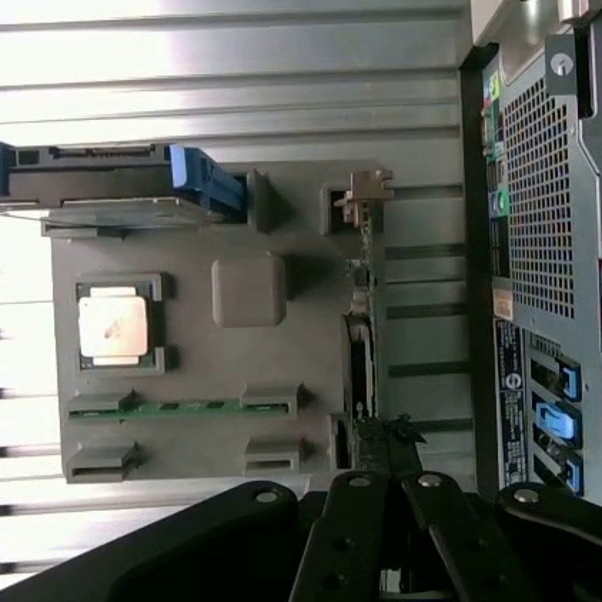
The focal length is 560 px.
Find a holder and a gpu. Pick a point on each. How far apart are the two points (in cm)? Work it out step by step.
Holder: pixel (247, 297), depth ≈ 23.2 cm
Gpu: pixel (361, 345), depth ≈ 29.8 cm
Difference across the image ≈ 5.6 cm
Depth difference = 29.8 − 23.2 = 6.6 cm
Distance = √(difference across the image² + depth difference²) = √(5.6² + 6.6²) = 8.7 cm
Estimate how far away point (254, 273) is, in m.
0.232
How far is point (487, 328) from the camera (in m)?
0.365
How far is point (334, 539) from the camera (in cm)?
8.6
